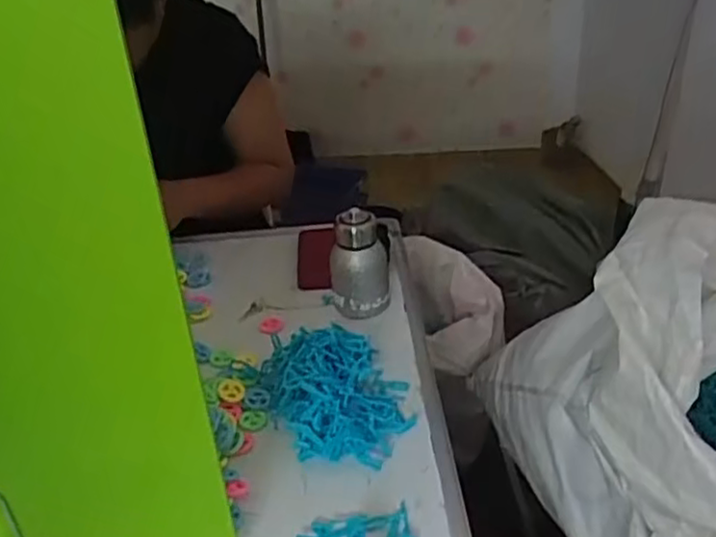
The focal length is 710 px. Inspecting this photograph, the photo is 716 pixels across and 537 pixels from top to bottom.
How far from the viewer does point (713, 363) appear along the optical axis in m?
0.716

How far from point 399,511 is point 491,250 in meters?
1.058

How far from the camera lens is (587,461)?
775 mm

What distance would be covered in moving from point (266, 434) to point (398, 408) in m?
0.139

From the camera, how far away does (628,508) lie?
691mm

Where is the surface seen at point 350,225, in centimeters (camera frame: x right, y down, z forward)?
(-0.9, -5.1, 84.4)

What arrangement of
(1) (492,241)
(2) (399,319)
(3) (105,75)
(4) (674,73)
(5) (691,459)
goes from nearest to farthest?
(3) (105,75) → (5) (691,459) → (2) (399,319) → (4) (674,73) → (1) (492,241)

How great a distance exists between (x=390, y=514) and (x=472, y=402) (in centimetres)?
58.5

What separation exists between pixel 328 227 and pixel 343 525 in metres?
0.534

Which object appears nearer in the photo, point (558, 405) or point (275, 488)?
point (275, 488)

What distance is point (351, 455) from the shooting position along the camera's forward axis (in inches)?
26.98

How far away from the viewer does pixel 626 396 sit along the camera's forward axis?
2.070 ft

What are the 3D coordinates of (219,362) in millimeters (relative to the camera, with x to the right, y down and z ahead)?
(-162, 110, 837)

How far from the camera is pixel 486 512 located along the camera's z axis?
1.096m

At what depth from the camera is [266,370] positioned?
0.817 meters

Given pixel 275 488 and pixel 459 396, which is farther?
pixel 459 396

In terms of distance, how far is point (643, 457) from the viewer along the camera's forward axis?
0.618m

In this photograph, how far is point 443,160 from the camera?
221.2 centimetres

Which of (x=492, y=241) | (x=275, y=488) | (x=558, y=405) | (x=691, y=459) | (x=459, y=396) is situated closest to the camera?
(x=691, y=459)

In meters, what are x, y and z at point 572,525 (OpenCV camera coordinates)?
(0.226, 0.271, 0.750)

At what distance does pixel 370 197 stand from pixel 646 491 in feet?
4.477

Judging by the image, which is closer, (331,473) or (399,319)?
(331,473)

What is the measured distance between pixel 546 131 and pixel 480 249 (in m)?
0.752
